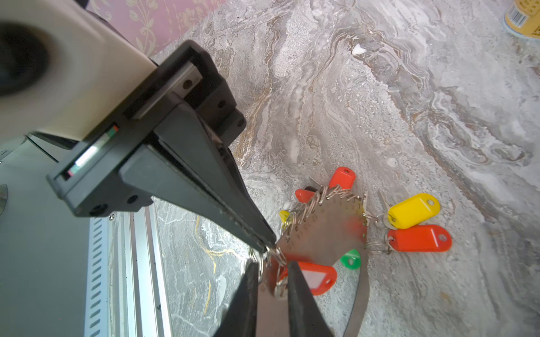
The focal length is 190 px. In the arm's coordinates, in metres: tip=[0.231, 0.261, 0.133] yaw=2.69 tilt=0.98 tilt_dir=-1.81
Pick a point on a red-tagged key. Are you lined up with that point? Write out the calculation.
Red-tagged key: at (317, 280)
Spot straight below the gripper: (278, 271)
Error right in the picture: about 0.019 m
Error up in the picture: about -0.005 m
Picture right, in the arm's axes = (cos(yaw), sin(yaw)) = (cos(2.69), sin(2.69)) = (-0.900, 0.436)
Picture up, in the arm's axes = (-sin(yaw), cos(yaw)) = (-0.436, -0.900)
Move = error right * picture right + error up * picture up = 0.019 * (-0.900, 0.436) + (-0.005) * (-0.436, -0.900) = (-0.015, 0.013) m
New position = tip + move = (0.231, 0.261) + (-0.015, 0.013) = (0.216, 0.274) m
Distance to move = sqrt((-0.015)^2 + 0.013^2) = 0.01985 m
Lined up (within 0.02 m)? 0.01985 < 0.02, so yes
